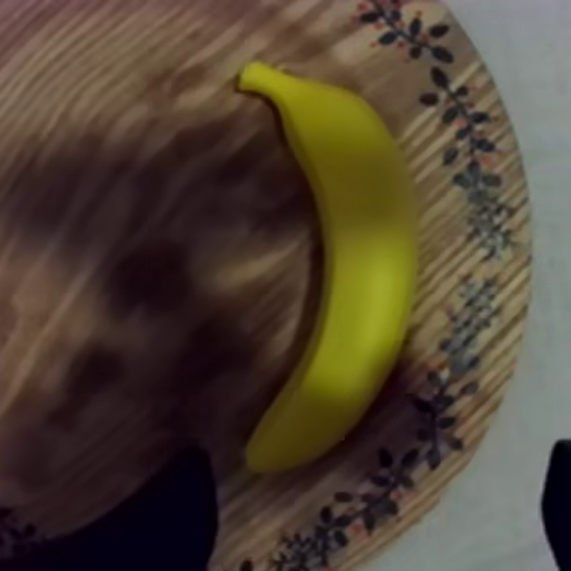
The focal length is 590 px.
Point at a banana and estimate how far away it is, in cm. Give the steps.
Location: (342, 143)
Edge pixels: (326, 85), (333, 445)
Span in pixels = √((333 − 326)² + (445 − 85)²) = 360 px
Actual span ≈ 14.0 cm
Distance = focal length × actual span / span in pixels = 590 × 14.0 / 360 = 22.9 cm
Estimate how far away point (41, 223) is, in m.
0.215
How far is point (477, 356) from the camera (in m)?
0.236
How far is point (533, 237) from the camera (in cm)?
24.7
